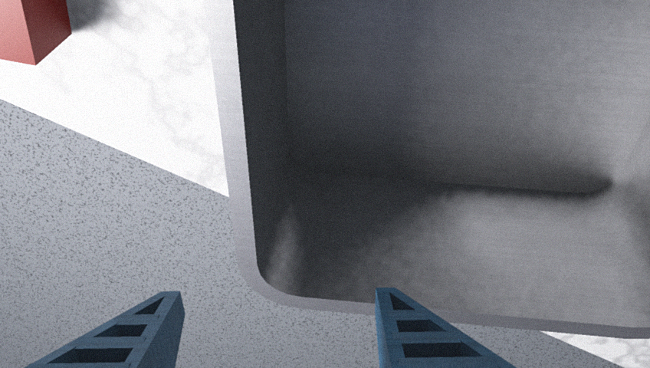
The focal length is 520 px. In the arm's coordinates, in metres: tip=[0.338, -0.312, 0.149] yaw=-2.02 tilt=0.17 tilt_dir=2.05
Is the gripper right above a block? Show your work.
Block: pixel (32, 29)
Where the gripper would land: (331, 41)
Error right in the image ≈ -0.099 m
Error up in the image ≈ 0.011 m
Image right, in the arm's axes = (cos(yaw), sin(yaw)) = (cos(-2.02), sin(-2.02)) = (-0.434, -0.901)
Image up, in the arm's axes = (-sin(yaw), cos(yaw)) = (0.901, -0.434)
Move = error right · image right + error up · image up = -0.099 · (-0.434, -0.901) + 0.011 · (0.901, -0.434) = (0.053, 0.084) m
Goal = tip + move = (0.338, -0.312) + (0.053, 0.084) = (0.391, -0.228) m
Distance to move = √(0.053² + 0.084²) = 0.099 m
Lined up (within 0.02 m)? 0.099 ≥ 0.02, so no
